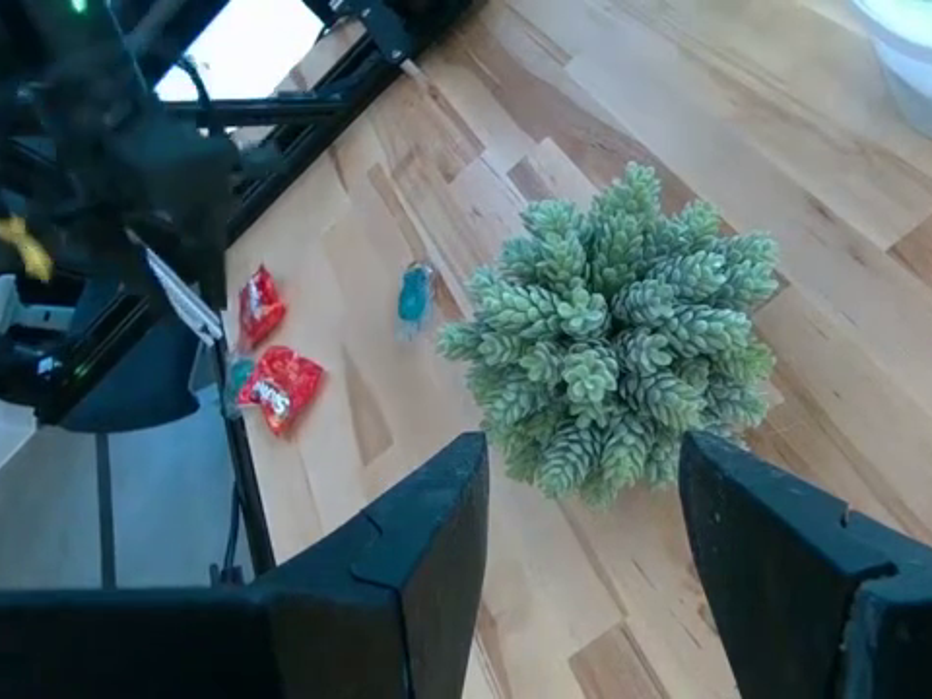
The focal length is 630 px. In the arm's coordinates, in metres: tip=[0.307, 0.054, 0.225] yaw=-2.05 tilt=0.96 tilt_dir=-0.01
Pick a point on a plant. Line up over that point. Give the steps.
Plant: at (620, 358)
Spot straight below the gripper: (830, 583)
Error right in the picture ≈ -0.044 m
Error up in the picture ≈ 0.076 m
Picture right, in the arm's axes = (cos(yaw), sin(yaw)) = (cos(-2.05), sin(-2.05)) = (-0.461, -0.887)
Picture up, in the arm's axes = (-sin(yaw), cos(yaw)) = (0.887, -0.461)
Move = error right * picture right + error up * picture up = -0.044 * (-0.461, -0.887) + 0.076 * (0.887, -0.461) = (0.088, 0.004) m
Target = tip + move = (0.307, 0.054) + (0.088, 0.004) = (0.395, 0.058) m
Distance to move = sqrt(0.088^2 + 0.004^2) = 0.088 m
Lined up before moving (within 0.02 m)? 0.088 >= 0.02, so no
